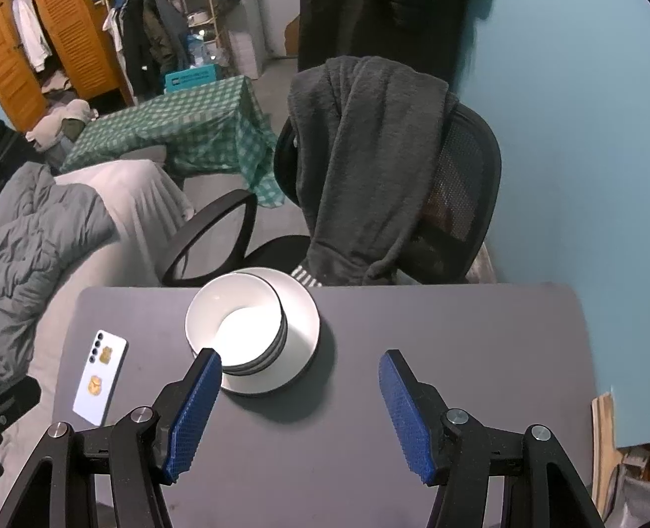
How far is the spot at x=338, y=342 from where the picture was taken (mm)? 410 millimetres
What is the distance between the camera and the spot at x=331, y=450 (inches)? 13.2 inches
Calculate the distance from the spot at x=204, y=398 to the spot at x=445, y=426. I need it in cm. 7.7 centimetres
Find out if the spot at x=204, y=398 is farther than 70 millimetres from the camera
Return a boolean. true
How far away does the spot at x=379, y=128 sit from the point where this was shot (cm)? 46.1 centimetres
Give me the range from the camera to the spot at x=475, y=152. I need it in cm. 40.1 centimetres
